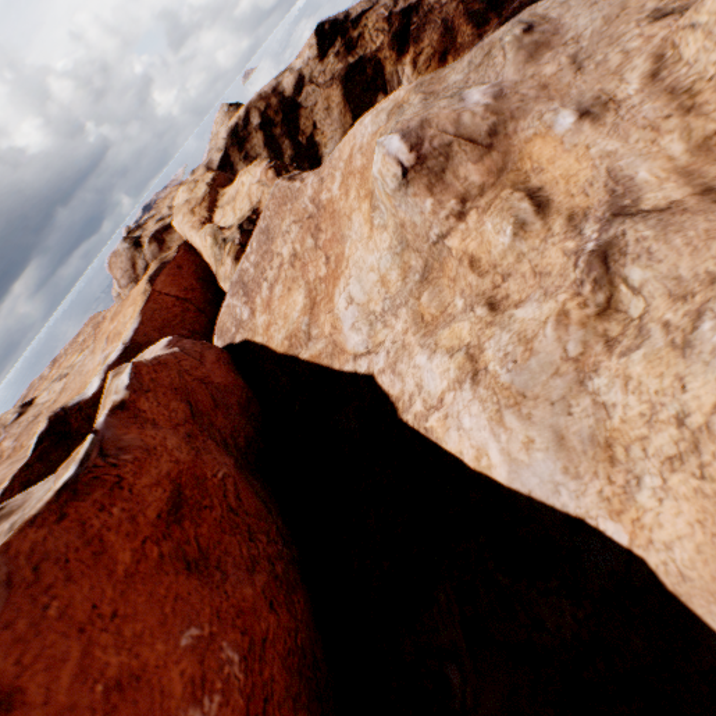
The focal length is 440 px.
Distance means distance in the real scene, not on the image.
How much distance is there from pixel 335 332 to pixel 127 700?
42.1 feet

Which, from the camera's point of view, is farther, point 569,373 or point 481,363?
point 481,363

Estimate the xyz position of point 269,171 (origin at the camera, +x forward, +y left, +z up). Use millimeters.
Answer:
(32637, 6369, 13563)

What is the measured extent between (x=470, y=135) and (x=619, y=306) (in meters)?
7.11

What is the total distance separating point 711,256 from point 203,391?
17.2m

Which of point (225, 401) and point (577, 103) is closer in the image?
point (577, 103)

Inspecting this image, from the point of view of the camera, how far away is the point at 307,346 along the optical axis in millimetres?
19439

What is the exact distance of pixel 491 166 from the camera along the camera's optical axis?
13.0 metres

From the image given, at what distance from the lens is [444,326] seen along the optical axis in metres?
13.6

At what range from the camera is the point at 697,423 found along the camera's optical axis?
7.06 m

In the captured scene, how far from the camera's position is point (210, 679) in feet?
26.2

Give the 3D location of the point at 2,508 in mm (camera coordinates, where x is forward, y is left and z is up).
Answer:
(21334, 15793, -6675)

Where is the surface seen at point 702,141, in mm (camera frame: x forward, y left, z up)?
(9251, -7693, 4842)

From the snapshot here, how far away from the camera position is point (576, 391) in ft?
31.1

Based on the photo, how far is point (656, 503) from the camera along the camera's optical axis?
25.1 feet

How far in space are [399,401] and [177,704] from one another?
352 inches

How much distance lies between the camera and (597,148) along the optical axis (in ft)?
35.7

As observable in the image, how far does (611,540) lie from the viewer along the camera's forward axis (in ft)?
27.0

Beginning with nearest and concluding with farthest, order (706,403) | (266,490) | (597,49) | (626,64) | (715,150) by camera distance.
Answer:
(706,403)
(715,150)
(626,64)
(597,49)
(266,490)

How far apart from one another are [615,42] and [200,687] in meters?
17.6

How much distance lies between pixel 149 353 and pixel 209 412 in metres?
5.46

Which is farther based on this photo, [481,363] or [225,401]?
[225,401]

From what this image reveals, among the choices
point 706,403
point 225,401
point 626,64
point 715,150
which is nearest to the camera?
point 706,403
